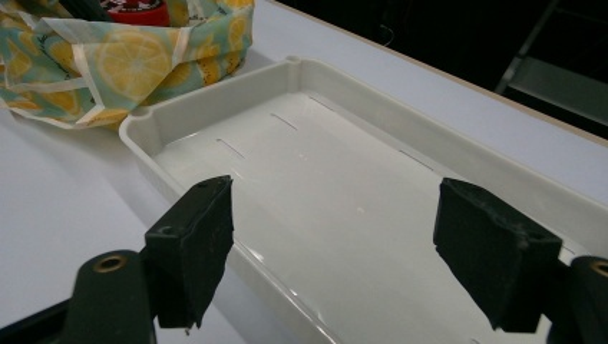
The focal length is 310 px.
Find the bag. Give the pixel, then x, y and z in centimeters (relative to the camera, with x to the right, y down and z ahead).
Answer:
[122, 59], at (-12.9, -8.0, 22.1)

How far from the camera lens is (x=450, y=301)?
0.189 metres

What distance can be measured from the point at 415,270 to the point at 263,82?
218 mm

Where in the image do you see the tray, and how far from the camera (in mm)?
(217, 101), 278 mm

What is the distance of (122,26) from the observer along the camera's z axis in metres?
0.220

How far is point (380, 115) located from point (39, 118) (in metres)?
0.290

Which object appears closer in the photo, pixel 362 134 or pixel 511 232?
pixel 511 232

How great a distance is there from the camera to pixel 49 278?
0.177 m

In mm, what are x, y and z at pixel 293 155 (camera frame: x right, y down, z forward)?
(-9, -14, 271)

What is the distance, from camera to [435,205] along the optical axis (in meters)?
0.246

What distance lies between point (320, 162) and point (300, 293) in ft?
0.384

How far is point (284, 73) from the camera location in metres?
0.326

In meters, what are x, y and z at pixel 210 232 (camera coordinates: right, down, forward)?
(-0.024, 0.015, 0.079)

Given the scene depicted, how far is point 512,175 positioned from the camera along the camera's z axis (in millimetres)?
244

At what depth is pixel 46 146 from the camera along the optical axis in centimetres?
24.9

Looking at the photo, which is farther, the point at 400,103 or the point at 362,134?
the point at 362,134

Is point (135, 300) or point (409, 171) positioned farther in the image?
point (409, 171)

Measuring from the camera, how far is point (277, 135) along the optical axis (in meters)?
0.289

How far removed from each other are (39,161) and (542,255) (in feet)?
1.010
